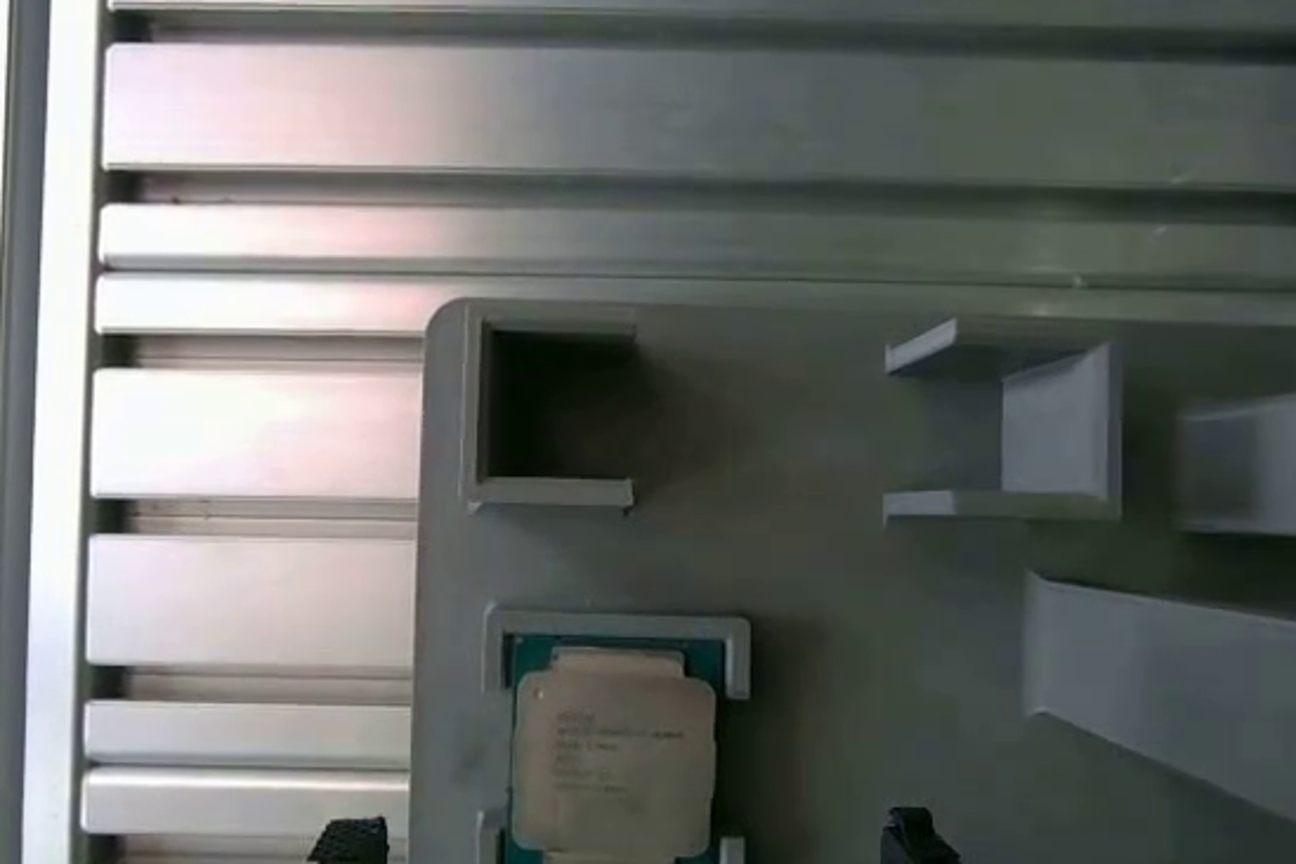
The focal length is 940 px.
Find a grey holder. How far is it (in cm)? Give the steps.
Position in the image: (1056, 376)
Edges: (1003, 322), (1003, 518)
Apparent size = 518 - 322 = 196 px
True size: about 3.8 cm
Depth = focal length * true size / apparent size = 940 * 3.8 / 196 = 18.2 cm
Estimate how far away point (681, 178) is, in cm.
22.6
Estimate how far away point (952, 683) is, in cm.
21.5
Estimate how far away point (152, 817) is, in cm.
22.1
